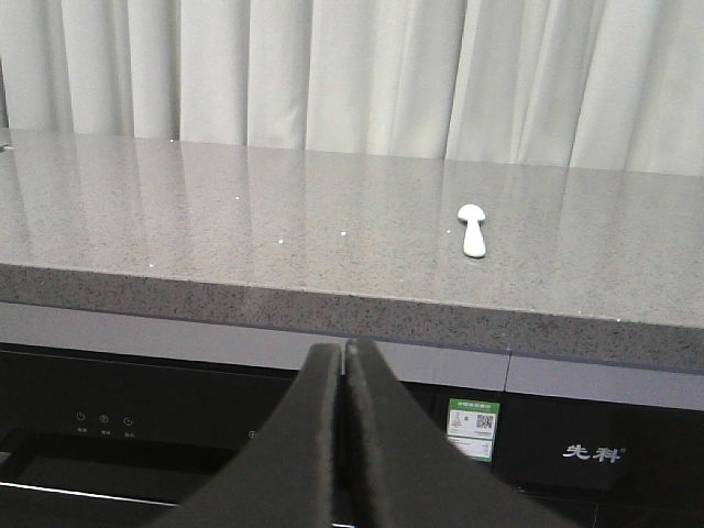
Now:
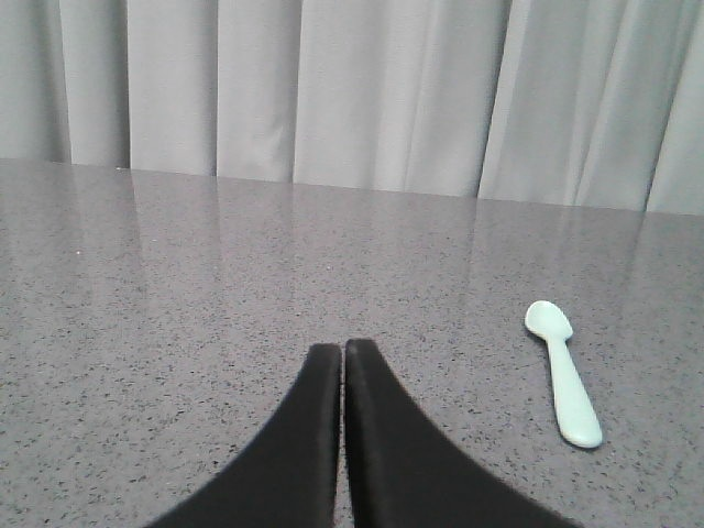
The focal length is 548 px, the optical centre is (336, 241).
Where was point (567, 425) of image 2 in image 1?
[467, 249]
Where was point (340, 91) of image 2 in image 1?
[341, 80]
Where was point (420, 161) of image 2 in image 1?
[401, 132]
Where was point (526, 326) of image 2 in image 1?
[458, 216]
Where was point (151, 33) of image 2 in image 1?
[199, 37]
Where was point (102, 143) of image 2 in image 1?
[158, 121]
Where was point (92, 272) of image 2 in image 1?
[184, 193]
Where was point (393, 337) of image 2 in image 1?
[376, 221]
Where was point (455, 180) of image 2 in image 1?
[428, 147]
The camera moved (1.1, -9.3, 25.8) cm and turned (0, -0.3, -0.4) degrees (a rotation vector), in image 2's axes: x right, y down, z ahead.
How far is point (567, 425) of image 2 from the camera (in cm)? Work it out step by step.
In image 1: (467, 249)
Lens distortion: small
Without the rotation = (467, 249) rotated by (0, 0.3, 0.4) degrees = (470, 250)
Disparity in y = 250 - 425 = -175 px
Pixels from centre = 250 - 241 = 9 px
Depth = (focal length * move down - pixels from centre * move ahead) / disparity = (548 * (-9.3) - 9 * 25.8) / (-175) = (-5096.4 - 232.2) / (-175) = -5328.6 / (-175) = 30.4 cm
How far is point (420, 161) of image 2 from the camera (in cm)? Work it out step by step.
In image 1: (401, 132)
Lens distortion: small
Without the rotation = (401, 132) rotated by (0, 0.3, 0.4) degrees = (405, 132)
Disparity in y = 132 - 161 = -29 px
Pixels from centre = 132 - 241 = -109 px
Depth = (focal length * move down - pixels from centre * move ahead) / disparity = (548 * (-9.3) - (-109) * 25.8) / (-29) = (-5096.4 - (-2812.2)) / (-29) = -2284.2 / (-29) = 78.8 cm
